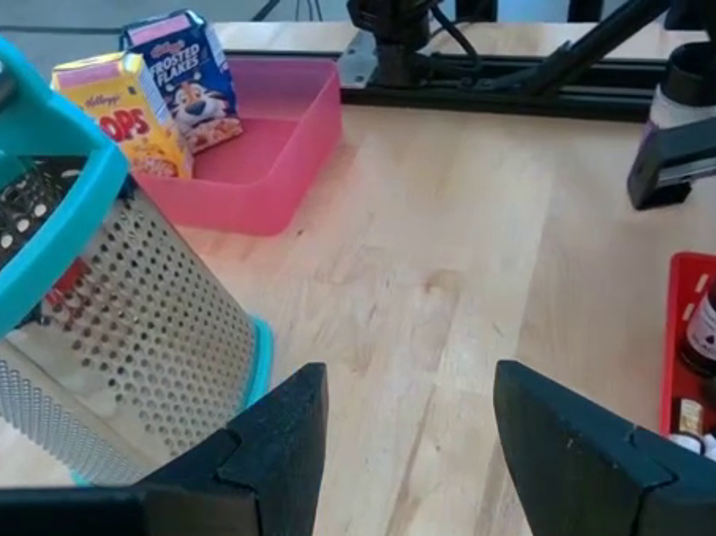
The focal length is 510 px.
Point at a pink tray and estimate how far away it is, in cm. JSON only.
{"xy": [226, 211], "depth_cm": 43.6}
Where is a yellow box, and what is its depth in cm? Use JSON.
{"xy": [108, 84], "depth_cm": 43.3}
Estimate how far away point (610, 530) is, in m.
0.065
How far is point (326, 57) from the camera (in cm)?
60.9
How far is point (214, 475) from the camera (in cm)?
6.1
